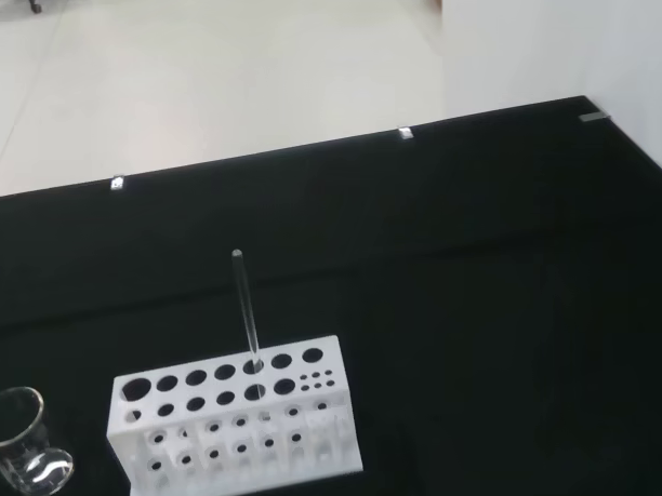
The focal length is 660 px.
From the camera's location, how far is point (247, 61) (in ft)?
10.223

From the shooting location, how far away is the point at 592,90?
114.6 centimetres

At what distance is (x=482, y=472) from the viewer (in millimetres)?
638

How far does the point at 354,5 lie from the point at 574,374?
10.377 ft

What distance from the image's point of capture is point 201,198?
105.5cm

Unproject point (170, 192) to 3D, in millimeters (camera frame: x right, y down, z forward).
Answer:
(-262, -90, 1078)

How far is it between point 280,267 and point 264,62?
238.2 cm

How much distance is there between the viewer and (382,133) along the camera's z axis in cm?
115.5

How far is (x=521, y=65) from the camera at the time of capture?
1367 millimetres

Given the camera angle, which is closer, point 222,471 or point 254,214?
point 222,471

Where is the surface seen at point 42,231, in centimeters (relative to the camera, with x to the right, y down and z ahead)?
(-44.5, -2.5, 102.7)

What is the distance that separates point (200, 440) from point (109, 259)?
40.6 cm

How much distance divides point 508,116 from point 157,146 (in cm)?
173.8

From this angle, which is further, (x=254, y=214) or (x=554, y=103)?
(x=554, y=103)

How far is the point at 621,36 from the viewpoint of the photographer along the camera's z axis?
103.6 cm

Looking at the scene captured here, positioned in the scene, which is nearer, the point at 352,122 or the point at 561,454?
the point at 561,454

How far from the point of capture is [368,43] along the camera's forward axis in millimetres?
3133
